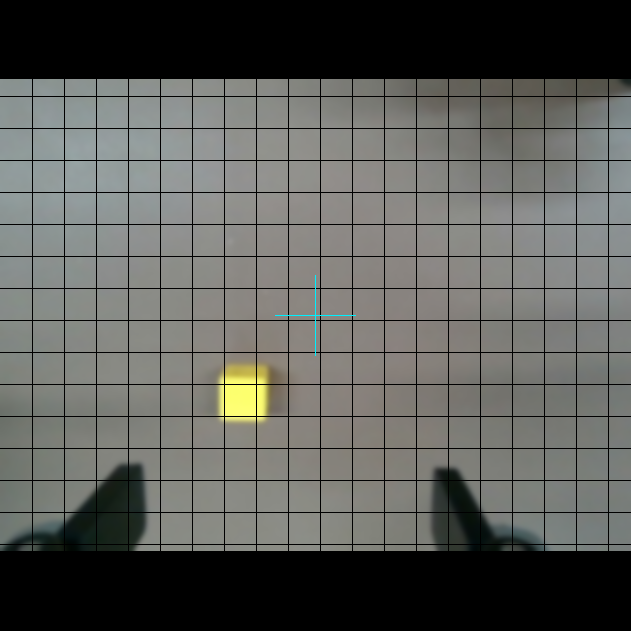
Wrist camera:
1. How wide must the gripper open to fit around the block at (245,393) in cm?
5.1 centimetres
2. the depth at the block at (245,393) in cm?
52.8 centimetres
